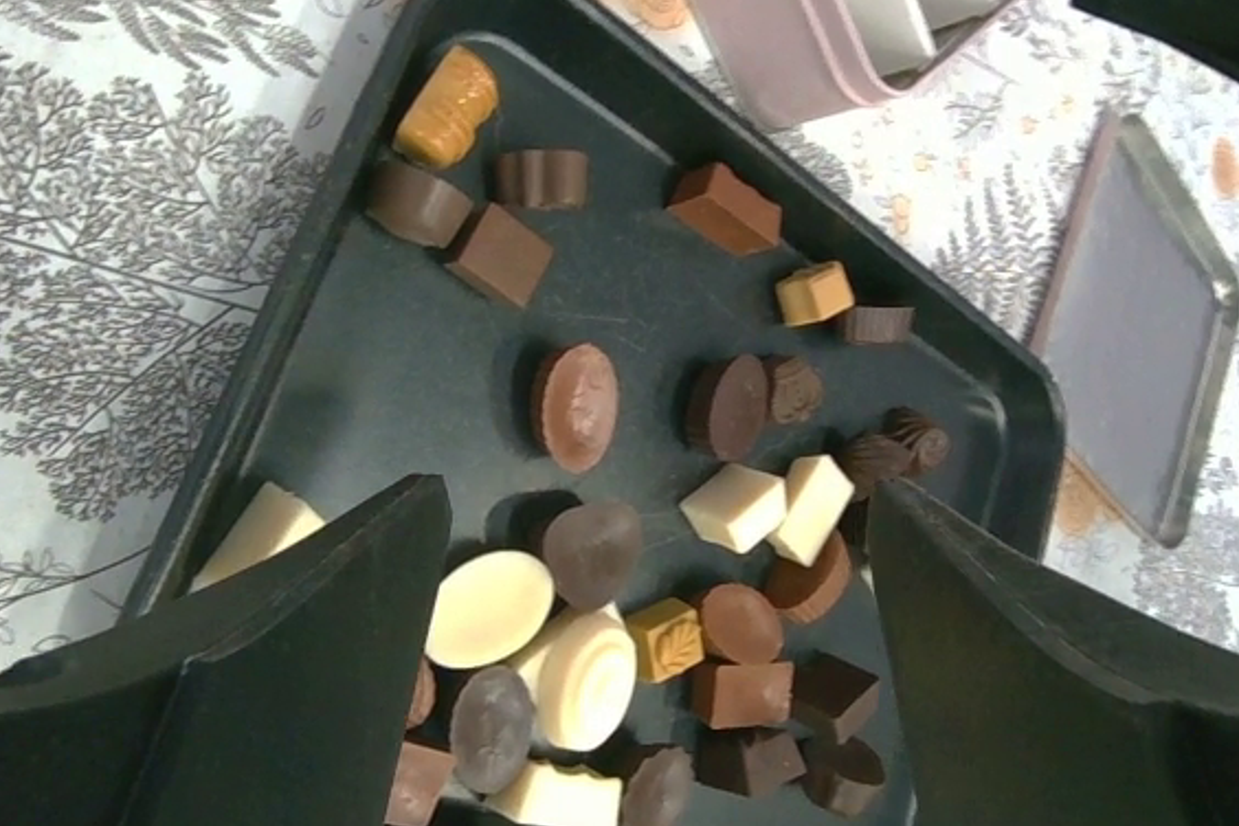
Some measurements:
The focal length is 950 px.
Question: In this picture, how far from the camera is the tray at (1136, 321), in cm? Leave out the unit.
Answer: 52.2

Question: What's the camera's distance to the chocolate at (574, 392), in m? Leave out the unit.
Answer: 0.273

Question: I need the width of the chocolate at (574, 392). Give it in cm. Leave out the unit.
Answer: 2.6

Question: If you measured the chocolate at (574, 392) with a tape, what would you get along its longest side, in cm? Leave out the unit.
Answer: 3.7

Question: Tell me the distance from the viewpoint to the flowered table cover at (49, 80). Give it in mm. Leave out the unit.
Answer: 209

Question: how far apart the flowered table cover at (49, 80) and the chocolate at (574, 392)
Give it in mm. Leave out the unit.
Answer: 147

